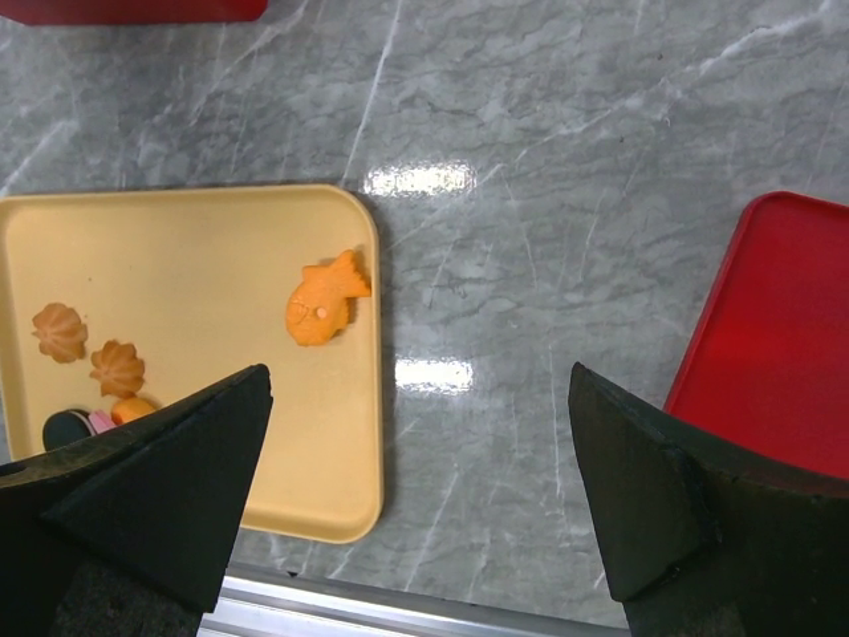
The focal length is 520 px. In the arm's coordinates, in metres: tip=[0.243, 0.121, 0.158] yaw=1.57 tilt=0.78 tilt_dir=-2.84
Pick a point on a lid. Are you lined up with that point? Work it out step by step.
Lid: pixel (783, 345)
Where the gripper would land if lowered straight down: (504, 314)
Offset right in the image ≈ 0.138 m
Offset up in the image ≈ -0.011 m
Image right, in the arm's axes = (cos(yaw), sin(yaw)) = (cos(1.57), sin(1.57)) = (0.001, 1.000)
Image up, in the arm's axes = (-sin(yaw), cos(yaw)) = (-1.000, 0.001)
Move = offset right × image right + offset up × image up = 0.138 × (0.001, 1.000) + (-0.011) × (-1.000, 0.001) = (0.011, 0.138) m
Goal = tip + move = (0.243, 0.121) + (0.011, 0.138) = (0.254, 0.259) m
Distance to move = √(0.011² + 0.138²) = 0.138 m
Lined up (within 0.02 m)? 0.138 ≥ 0.02, so no
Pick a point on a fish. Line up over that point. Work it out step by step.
Fish: pixel (325, 299)
Where the gripper would land if lowered straight down: (504, 314)
Offset right in the image ≈ -0.100 m
Offset up in the image ≈ 0.008 m
Image right, in the arm's axes = (cos(yaw), sin(yaw)) = (cos(1.57), sin(1.57)) = (0.001, 1.000)
Image up, in the arm's axes = (-sin(yaw), cos(yaw)) = (-1.000, 0.001)
Move = offset right × image right + offset up × image up = -0.100 × (0.001, 1.000) + 0.008 × (-1.000, 0.001) = (-0.008, -0.100) m
Goal = tip + move = (0.243, 0.121) + (-0.008, -0.100) = (0.235, 0.021) m
Distance to move = √((-0.008)² + (-0.100)²) = 0.100 m
Lined up before the move (within 0.02 m)? 0.100 ≥ 0.02, so no
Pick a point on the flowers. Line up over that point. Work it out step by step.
Flowers: pixel (60, 331)
Where the gripper would land if lowered straight down: (504, 314)
Offset right in the image ≈ -0.315 m
Offset up in the image ≈ -0.021 m
Image right, in the arm's axes = (cos(yaw), sin(yaw)) = (cos(1.57), sin(1.57)) = (0.001, 1.000)
Image up, in the arm's axes = (-sin(yaw), cos(yaw)) = (-1.000, 0.001)
Move = offset right × image right + offset up × image up = -0.315 × (0.001, 1.000) + (-0.021) × (-1.000, 0.001) = (0.021, -0.315) m
Goal = tip + move = (0.243, 0.121) + (0.021, -0.315) = (0.264, -0.194) m
Distance to move = √(0.021² + (-0.315)²) = 0.316 m
Lined up before the move (within 0.02 m)? 0.316 ≥ 0.02, so no
